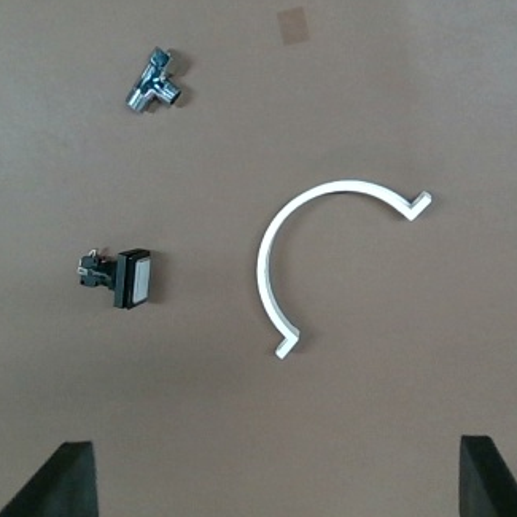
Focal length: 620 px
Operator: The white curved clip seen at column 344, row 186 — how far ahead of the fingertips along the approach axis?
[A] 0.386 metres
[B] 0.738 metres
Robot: A
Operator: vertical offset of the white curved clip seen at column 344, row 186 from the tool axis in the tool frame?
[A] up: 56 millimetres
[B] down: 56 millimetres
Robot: A
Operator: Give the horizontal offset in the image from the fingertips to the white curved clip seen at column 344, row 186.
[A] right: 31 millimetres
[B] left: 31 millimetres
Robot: A
